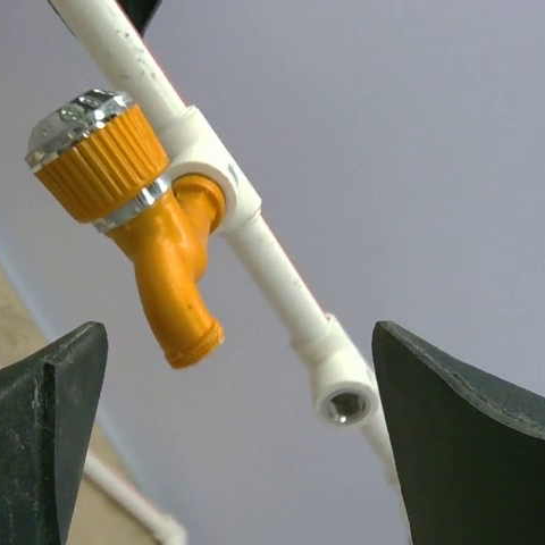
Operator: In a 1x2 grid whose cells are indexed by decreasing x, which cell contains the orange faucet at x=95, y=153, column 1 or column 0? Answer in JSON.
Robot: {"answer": "column 1"}
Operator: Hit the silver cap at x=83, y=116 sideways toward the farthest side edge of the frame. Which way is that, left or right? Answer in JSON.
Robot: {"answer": "right"}
